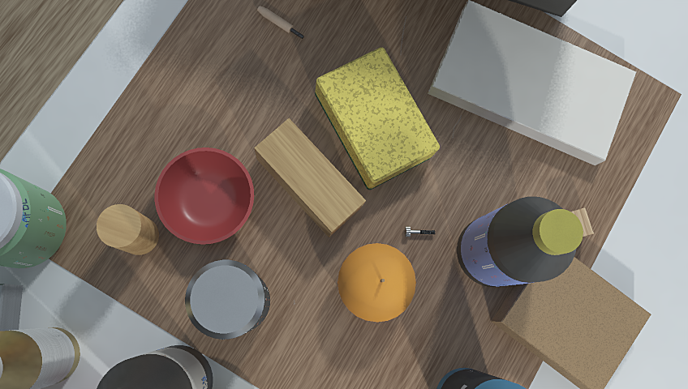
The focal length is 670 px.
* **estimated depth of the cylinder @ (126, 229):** 0.509 meters.
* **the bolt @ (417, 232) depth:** 0.591 meters.
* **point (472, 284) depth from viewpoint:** 0.594 meters.
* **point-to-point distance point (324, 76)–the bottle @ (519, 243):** 0.223 meters.
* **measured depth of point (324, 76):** 0.576 meters.
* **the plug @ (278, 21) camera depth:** 0.614 meters.
